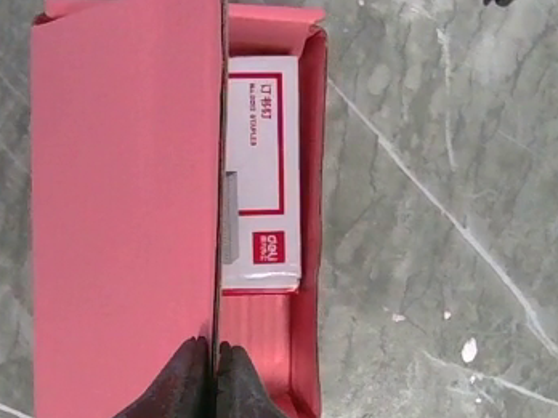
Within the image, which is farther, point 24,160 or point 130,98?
point 24,160

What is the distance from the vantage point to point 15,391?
0.222 meters

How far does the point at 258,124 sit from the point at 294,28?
0.029m

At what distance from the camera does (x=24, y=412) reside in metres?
0.223

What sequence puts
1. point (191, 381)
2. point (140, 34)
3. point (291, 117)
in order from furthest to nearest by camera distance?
point (291, 117) > point (140, 34) > point (191, 381)

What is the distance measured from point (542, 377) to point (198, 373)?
170 mm

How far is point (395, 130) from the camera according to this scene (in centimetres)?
23.9

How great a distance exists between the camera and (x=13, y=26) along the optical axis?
221mm

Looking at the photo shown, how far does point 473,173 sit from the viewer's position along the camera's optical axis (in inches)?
9.55

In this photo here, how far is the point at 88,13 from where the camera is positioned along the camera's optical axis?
6.70 inches

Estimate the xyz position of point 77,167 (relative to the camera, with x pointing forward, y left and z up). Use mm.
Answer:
(171, 50, 10)

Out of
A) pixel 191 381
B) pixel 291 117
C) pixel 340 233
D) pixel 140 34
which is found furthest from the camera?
pixel 340 233

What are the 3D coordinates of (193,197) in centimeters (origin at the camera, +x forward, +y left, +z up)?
(14.8, 1.8, 0.2)

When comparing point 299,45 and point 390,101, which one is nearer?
point 299,45

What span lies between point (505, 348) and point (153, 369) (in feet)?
0.466

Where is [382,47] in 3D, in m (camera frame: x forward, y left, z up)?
(0.238, -0.034, 0.053)

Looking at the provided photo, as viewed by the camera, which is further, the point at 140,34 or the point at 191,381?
the point at 140,34

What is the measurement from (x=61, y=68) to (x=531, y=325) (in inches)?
7.00

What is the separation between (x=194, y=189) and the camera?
0.147m

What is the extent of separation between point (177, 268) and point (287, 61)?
0.274 ft

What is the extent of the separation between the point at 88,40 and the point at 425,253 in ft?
0.434

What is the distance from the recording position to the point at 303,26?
20.7 centimetres

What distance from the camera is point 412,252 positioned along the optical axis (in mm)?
240
